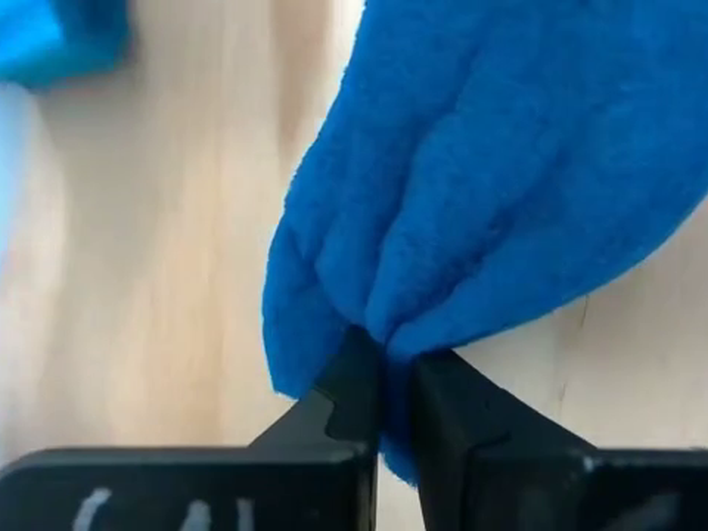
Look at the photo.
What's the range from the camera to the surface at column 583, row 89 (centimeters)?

Around 7.6 cm.

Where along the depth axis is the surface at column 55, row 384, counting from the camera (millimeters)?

Close to 138 mm.

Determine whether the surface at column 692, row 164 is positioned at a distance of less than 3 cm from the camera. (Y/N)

N

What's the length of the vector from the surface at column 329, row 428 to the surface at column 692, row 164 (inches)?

My estimate is 2.6 in.

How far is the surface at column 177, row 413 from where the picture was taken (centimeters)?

Around 13.6 cm.

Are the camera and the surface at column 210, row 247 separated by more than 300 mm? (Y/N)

N

